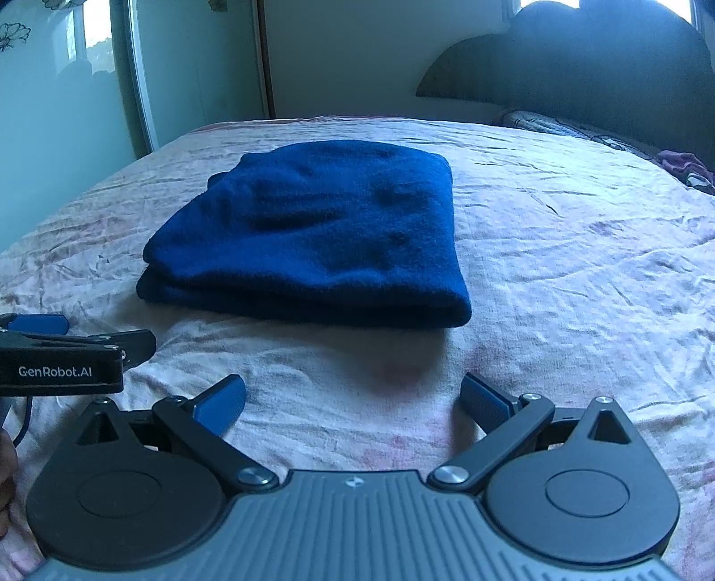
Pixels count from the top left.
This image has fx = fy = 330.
Question: Can you tell if the blue garment seen at (322, 233) is more than 0.1 m away from the camera?
Answer: Yes

Question: Okay, the surface at (229, 118) versus the surface at (596, 181): which one's closer to the camera? Answer in a sentence.
Answer: For the surface at (229, 118) versus the surface at (596, 181), closer to the camera is the surface at (596, 181).

Question: depth of the surface at (583, 255)
Measure in m. Answer in a sentence.
Answer: Seen from the camera, the surface at (583, 255) lies at a depth of 0.221 m.

Question: Let me know whether the surface at (250, 292) is farther from the camera than 0.4 m.
Answer: No

